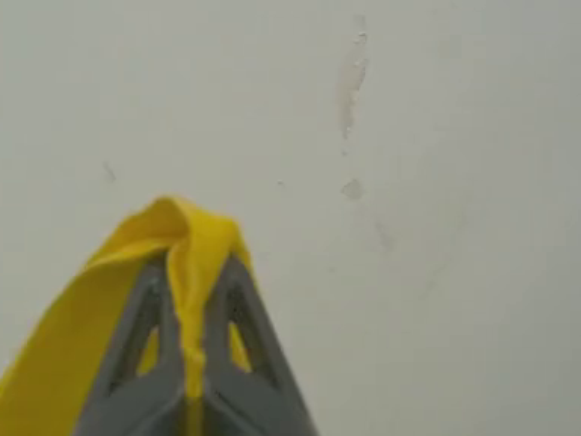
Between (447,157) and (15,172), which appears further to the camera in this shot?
(447,157)

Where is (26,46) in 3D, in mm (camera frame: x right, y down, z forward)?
(-175, -114, 473)

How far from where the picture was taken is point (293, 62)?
0.534m

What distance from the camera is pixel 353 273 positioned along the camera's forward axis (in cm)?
57.2

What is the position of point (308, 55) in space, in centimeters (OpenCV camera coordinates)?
(1.2, -11.8, 53.7)

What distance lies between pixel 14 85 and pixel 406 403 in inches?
14.84

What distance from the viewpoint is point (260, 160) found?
0.536 meters

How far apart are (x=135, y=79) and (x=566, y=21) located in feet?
1.120

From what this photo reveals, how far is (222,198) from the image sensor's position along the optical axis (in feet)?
1.740

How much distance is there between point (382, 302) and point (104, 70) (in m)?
0.270

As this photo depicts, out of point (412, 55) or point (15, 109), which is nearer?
point (15, 109)

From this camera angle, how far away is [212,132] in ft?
1.711

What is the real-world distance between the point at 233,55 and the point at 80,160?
12.9 centimetres

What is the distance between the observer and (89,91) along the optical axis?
0.490 meters

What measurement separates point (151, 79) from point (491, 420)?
38.0 cm

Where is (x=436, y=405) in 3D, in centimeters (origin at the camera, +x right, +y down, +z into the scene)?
(11.2, 14.6, 60.7)

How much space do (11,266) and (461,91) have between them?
13.91 inches

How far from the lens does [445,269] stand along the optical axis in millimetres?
595

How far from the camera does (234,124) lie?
52.7 centimetres

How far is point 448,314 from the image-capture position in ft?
1.971
